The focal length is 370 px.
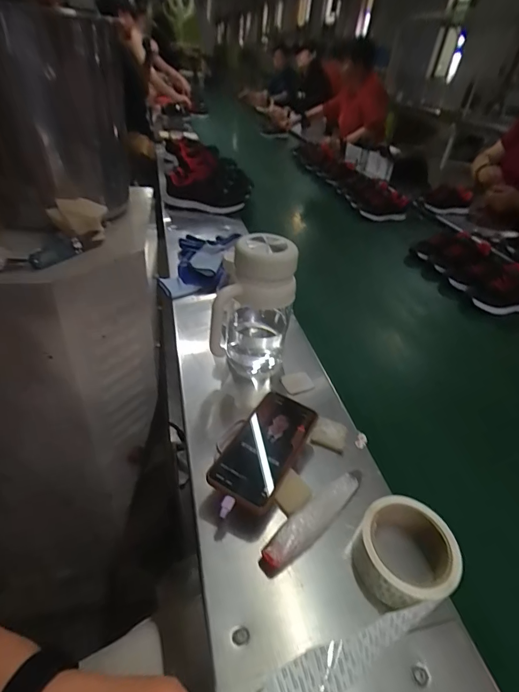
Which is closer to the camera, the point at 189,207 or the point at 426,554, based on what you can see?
the point at 426,554

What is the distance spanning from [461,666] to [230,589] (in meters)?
0.216

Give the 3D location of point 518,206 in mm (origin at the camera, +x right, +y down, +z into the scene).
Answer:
(925, -500, 1321)

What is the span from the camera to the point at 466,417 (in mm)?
798

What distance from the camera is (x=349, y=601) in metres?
0.380

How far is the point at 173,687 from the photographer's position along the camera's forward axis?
240 millimetres

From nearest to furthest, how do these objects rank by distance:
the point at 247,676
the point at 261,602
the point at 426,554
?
the point at 247,676, the point at 261,602, the point at 426,554

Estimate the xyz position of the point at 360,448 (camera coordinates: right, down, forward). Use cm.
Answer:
(13.9, 14.1, 50.9)

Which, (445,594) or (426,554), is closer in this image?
(445,594)

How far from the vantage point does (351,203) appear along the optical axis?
134.2 cm

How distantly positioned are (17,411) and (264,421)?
0.397 metres

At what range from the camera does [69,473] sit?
677 millimetres

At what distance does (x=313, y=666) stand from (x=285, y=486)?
0.587 ft

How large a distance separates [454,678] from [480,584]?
510 millimetres

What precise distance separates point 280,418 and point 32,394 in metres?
0.377

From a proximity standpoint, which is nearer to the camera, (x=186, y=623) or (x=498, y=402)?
(x=186, y=623)

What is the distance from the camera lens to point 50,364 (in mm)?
509

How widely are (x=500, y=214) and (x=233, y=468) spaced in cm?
148.7

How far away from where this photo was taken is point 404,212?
134.9 centimetres

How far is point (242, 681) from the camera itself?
30.9 centimetres

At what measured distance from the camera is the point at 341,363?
1.133 metres

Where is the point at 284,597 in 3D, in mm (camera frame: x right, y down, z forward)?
(25, 245, 360)

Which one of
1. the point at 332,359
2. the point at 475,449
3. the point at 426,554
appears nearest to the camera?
the point at 426,554
